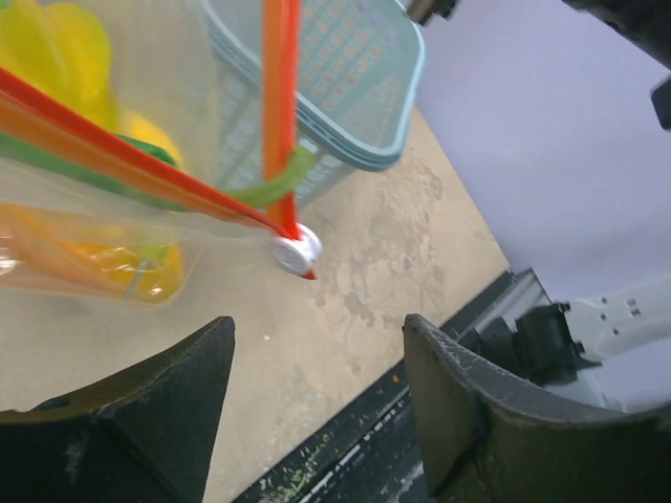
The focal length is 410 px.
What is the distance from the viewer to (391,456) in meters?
0.411

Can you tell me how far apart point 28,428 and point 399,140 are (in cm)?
32.2

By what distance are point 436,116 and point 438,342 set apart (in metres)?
0.773

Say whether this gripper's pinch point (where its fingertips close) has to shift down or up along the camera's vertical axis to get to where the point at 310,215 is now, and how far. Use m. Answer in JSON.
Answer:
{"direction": "up", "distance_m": 0.072}

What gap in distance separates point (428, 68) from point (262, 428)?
2.362ft

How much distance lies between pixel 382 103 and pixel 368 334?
0.257 meters

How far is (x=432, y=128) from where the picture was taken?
81.9 centimetres

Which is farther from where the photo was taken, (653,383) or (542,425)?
(653,383)

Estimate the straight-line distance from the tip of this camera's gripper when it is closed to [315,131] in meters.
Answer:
0.167

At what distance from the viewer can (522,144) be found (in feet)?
2.364

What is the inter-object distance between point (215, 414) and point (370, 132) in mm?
339

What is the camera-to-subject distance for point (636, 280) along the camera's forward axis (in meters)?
0.667

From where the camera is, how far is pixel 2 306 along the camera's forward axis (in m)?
0.271

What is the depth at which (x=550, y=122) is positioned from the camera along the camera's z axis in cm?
68.2

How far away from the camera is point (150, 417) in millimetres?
80

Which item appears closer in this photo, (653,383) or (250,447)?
(250,447)

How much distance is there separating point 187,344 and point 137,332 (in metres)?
0.237

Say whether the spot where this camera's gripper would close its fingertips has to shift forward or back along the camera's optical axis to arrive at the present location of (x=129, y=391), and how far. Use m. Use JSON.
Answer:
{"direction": "back", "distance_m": 0.068}

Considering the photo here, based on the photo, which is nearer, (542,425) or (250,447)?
(542,425)

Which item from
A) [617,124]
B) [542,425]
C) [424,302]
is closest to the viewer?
[542,425]

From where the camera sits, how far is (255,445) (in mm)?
337

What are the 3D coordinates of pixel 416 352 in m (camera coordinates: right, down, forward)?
(0.024, 0.031, 0.129)

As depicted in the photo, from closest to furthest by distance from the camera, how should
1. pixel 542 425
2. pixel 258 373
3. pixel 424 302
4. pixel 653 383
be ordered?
pixel 542 425 < pixel 258 373 < pixel 424 302 < pixel 653 383

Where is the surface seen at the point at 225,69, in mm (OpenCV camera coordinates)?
(-76, -122, 267)

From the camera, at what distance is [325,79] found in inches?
20.94

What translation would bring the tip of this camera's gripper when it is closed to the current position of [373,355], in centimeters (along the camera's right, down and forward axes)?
(4.5, 8.8, 30.9)

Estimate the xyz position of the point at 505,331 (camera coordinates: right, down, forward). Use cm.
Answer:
(24.6, 11.4, 60.5)
